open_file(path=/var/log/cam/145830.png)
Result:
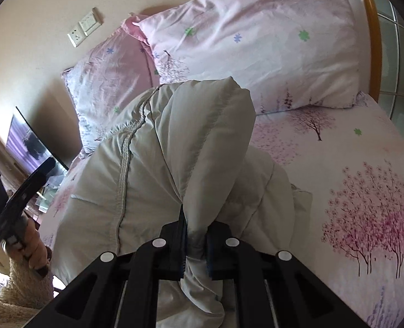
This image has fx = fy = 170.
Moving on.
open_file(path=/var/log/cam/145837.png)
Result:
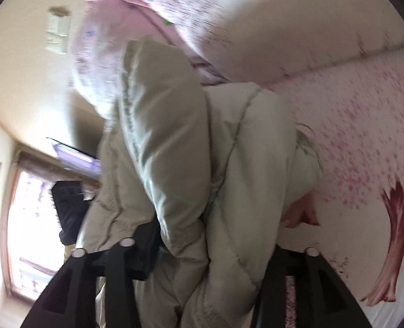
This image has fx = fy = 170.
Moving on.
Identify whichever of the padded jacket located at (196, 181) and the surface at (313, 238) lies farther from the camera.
Ranking the padded jacket located at (196, 181) and the surface at (313, 238) by depth, the farther comes out as the surface at (313, 238).
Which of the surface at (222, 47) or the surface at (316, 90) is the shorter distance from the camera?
Between the surface at (316, 90) and the surface at (222, 47), the nearer to the camera turns out to be the surface at (316, 90).
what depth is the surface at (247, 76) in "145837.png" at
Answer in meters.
Seen from the camera, the surface at (247, 76) in "145837.png" lies at a depth of 0.24 m.
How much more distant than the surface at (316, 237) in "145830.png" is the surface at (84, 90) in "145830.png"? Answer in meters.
The range offset of the surface at (84, 90) in "145830.png" beyond the surface at (316, 237) in "145830.png" is 0.28 m.
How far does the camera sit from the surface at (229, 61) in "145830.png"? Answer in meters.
The surface at (229, 61) in "145830.png" is at a depth of 0.30 m.
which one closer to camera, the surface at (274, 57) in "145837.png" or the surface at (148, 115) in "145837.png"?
From the camera's viewpoint, the closer of the surface at (274, 57) in "145837.png" and the surface at (148, 115) in "145837.png" is the surface at (148, 115) in "145837.png".
